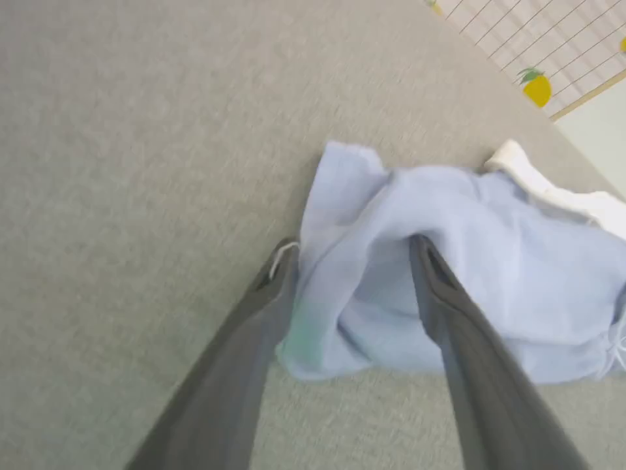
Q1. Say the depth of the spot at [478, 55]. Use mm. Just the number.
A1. 297

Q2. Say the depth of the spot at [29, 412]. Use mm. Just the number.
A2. 119

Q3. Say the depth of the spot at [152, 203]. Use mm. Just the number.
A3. 145

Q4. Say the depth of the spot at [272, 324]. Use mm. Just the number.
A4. 84

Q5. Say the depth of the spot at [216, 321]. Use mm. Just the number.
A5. 143

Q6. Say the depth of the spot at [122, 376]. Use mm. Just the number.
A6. 129

